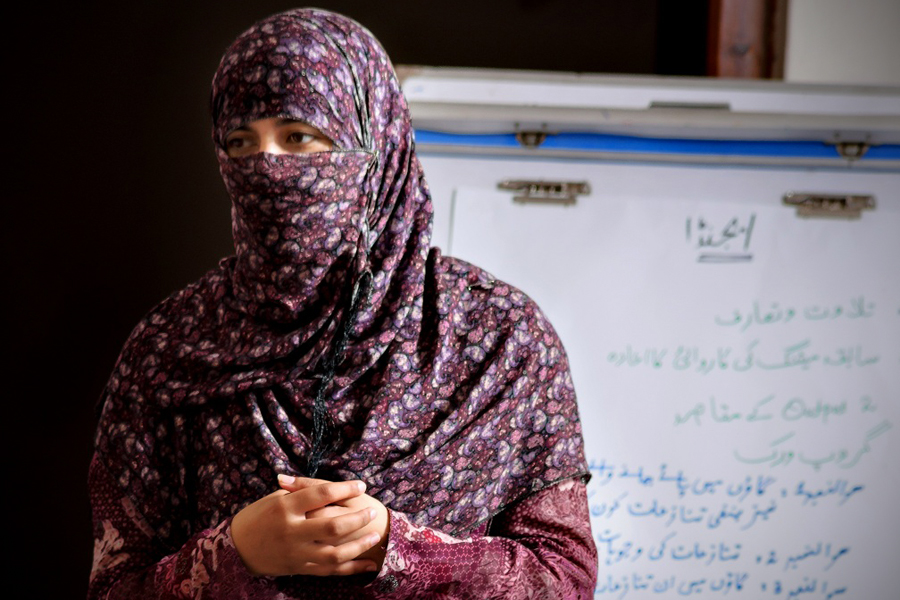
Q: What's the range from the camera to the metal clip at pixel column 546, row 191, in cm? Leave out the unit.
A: 137
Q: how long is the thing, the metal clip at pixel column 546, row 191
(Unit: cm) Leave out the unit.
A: 10
